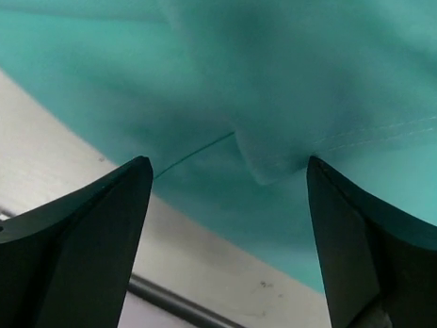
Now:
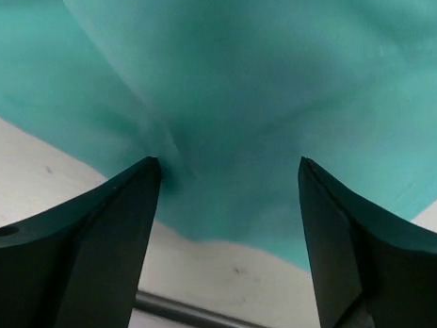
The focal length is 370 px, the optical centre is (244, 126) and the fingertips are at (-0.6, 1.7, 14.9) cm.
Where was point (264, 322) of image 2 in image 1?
out of view
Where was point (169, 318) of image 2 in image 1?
[189, 321]
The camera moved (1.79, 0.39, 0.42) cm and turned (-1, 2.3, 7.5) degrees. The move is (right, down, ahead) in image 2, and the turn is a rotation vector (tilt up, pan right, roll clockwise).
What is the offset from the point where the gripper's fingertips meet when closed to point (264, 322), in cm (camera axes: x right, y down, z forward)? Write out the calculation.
Match in image 1: out of view, so can't triangulate
Depth by eye ≈ 22.8 cm
Right of the camera = (x - centre x) * depth / focal length = (264 - 244) * 22.8 / 370 = 1.2 cm
Down from the camera = (y - centre y) * depth / focal length = (322 - 126) * 22.8 / 370 = 12.1 cm
Offset = (right, down, depth) - fingertips = (1.2, 12.1, 22.8) - (-0.6, 1.7, 14.9) = (1.8, 10.4, 7.9) cm
Would the fingertips close on that exact spot? no
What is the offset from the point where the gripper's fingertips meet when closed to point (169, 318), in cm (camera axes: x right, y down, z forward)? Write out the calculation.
Match in image 1: (189, 321)
Lens distortion: small
With the camera's turn undone = (189, 321) rotated by (1, -2.3, -7.5) degrees = (200, 320)
Shift in x = 200 - 169 = 31 px
Pixels from centre = 200 - 244 = -44 px
Depth = (focal length * move right - pixels from centre * move ahead) / shift = (370 * 1.79 - (-44) * 0.42) / 31 = (662.3 - (-18.48)) / 31 = 680.78 / 31 = 22.0 cm
Right of the camera = (x - centre x) * depth / focal length = (169 - 244) * 22.0 / 370 = -4.5 cm
Down from the camera = (y - centre y) * depth / focal length = (318 - 126) * 22.0 / 370 = 11.4 cm
Offset = (right, down, depth) - fingertips = (-4.5, 11.4, 22.0) - (-0.6, 1.7, 14.9) = (-3.9, 9.7, 7.1) cm
Would the fingertips close on that exact spot? no
